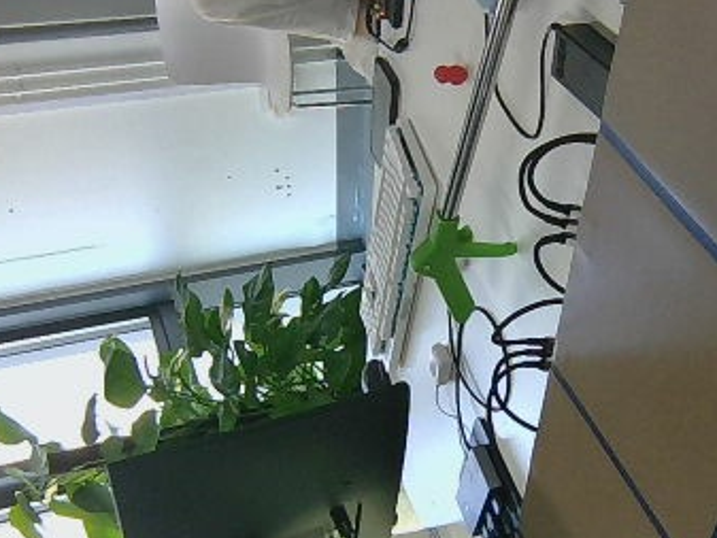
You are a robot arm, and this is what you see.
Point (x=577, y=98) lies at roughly 86.8 centimetres from the camera.
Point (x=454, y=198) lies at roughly 100.3 centimetres from the camera.
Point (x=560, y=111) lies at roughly 89.7 centimetres from the camera.
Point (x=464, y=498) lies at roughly 130.0 centimetres from the camera.
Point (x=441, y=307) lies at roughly 132.4 centimetres from the camera.
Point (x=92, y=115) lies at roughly 371.2 centimetres from the camera.
